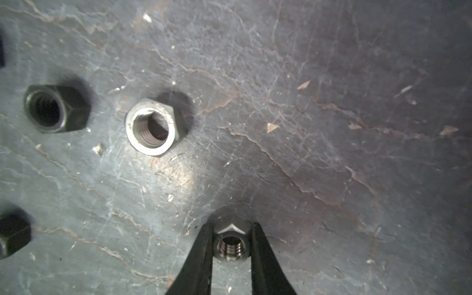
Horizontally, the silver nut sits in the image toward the left.
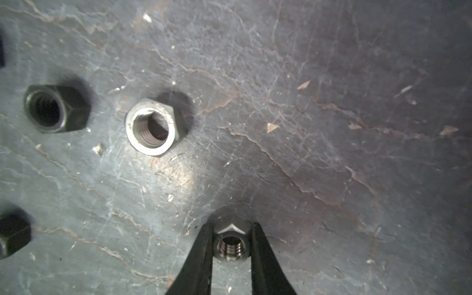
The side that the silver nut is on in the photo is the left.
